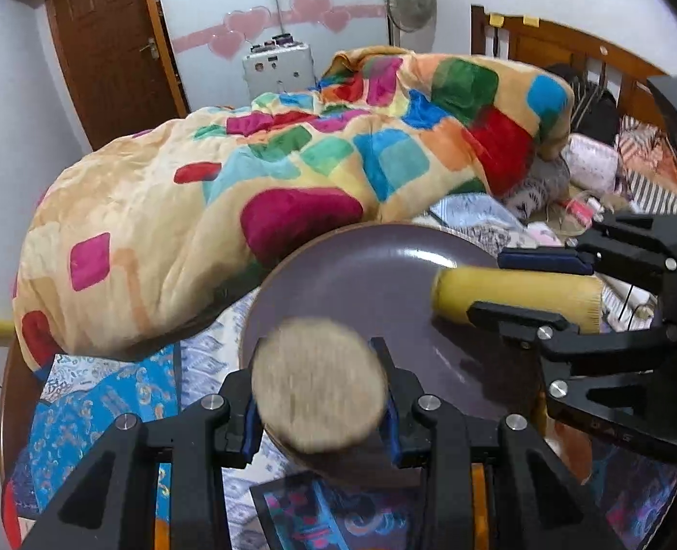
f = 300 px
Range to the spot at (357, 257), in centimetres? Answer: 22.9 centimetres.
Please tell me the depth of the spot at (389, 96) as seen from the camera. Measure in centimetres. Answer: 63.8 centimetres.
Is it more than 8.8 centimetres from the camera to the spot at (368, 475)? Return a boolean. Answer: True
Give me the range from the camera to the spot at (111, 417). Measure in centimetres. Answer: 15.7 centimetres.
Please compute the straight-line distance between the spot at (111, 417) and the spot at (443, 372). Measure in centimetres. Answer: 24.0 centimetres.
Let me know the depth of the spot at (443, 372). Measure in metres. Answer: 0.166 metres.
